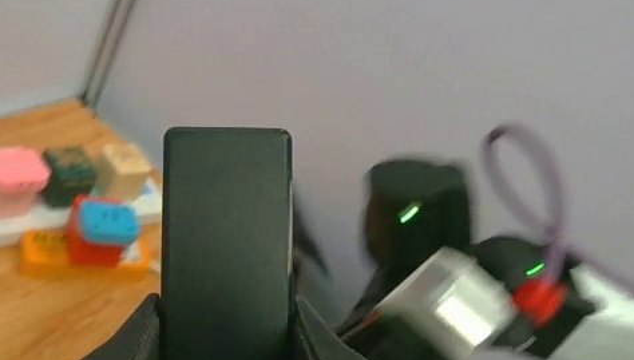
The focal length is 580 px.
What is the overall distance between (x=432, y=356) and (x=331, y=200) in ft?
1.839

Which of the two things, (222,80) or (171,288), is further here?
(222,80)

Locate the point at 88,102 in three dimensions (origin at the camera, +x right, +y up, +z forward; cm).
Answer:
(-40.1, 13.8, 98.5)

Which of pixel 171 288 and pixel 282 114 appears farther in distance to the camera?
pixel 282 114

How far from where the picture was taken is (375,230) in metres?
0.398

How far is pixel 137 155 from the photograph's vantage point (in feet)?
2.520

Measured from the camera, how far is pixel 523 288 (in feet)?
1.313

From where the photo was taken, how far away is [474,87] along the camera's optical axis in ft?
2.509

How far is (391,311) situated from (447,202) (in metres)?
0.087

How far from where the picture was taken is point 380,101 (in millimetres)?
814

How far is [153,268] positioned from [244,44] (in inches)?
13.97

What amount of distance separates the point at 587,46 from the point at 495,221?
234 mm

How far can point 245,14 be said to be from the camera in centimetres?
85.1

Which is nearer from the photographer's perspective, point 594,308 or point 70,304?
point 594,308

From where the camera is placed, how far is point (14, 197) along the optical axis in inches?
24.28

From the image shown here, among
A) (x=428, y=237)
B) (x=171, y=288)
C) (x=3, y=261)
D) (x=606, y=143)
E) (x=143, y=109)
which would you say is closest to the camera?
(x=171, y=288)

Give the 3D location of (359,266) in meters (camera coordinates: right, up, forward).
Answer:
(0.062, -0.135, 0.900)

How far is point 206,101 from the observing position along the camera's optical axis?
3.013ft

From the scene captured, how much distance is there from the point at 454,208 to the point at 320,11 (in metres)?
0.493

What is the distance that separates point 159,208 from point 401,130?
35.3cm

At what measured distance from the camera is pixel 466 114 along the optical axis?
77.8 centimetres

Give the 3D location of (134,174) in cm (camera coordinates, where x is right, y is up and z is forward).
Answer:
(-24.2, 0.8, 74.4)

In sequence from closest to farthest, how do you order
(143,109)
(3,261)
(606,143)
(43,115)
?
1. (3,261)
2. (606,143)
3. (43,115)
4. (143,109)
